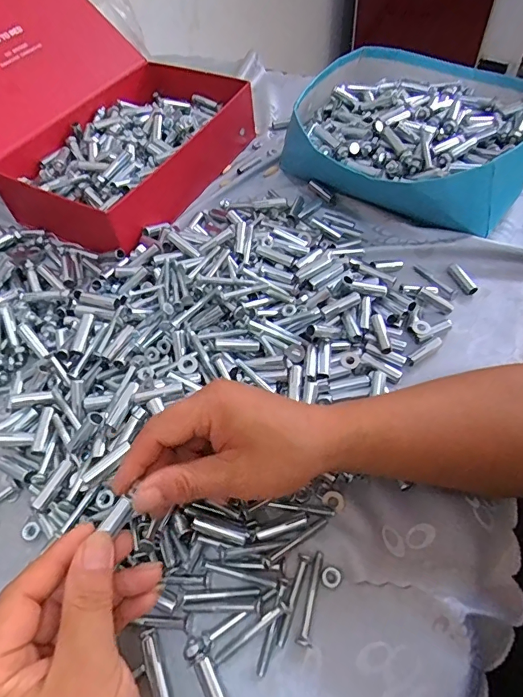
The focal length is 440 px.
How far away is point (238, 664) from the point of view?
0.293 metres

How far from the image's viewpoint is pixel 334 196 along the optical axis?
1.795ft

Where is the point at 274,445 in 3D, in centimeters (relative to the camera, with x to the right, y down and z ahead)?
(0.8, 5.8, 26.7)

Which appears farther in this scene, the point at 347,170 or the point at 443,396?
the point at 347,170

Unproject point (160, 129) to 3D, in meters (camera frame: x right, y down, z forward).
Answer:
(-0.127, -0.279, 0.550)

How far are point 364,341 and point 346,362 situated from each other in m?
0.036

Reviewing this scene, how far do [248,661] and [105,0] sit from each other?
85.2 cm

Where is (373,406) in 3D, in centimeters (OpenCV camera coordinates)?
(7.9, 4.0, 31.2)

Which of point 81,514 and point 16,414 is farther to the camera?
point 16,414

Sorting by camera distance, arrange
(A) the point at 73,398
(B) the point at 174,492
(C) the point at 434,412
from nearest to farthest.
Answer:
(B) the point at 174,492 < (C) the point at 434,412 < (A) the point at 73,398

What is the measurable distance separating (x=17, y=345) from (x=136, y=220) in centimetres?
17.8

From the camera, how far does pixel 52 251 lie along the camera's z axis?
50.9 centimetres

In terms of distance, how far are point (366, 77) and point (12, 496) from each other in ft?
2.093

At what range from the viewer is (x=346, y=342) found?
1.358 feet

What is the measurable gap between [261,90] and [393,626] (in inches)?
29.22

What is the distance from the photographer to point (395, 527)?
0.334 m

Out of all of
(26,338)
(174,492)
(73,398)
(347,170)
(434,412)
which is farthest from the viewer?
(347,170)

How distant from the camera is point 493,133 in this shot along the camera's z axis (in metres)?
0.478

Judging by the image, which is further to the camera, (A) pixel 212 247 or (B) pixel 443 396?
(A) pixel 212 247

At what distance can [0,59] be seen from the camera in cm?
52.3

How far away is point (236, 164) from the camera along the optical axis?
593 millimetres

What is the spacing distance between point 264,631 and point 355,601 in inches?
2.52

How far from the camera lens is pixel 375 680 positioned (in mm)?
285
